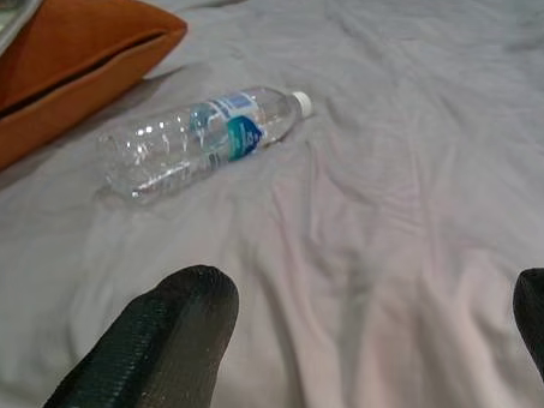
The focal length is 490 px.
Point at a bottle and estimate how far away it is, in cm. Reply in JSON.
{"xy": [201, 137], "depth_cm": 41.2}
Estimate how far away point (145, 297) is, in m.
0.08
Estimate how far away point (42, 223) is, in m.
0.35
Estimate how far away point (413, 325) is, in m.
0.26
